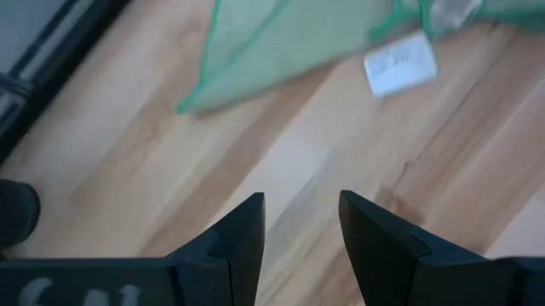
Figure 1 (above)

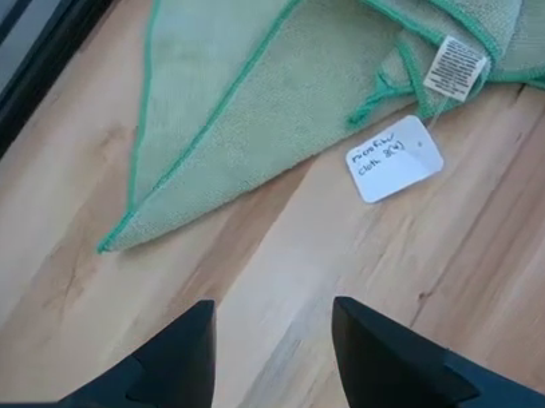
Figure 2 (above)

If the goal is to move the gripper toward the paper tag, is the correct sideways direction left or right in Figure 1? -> right
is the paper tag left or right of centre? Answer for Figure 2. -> right
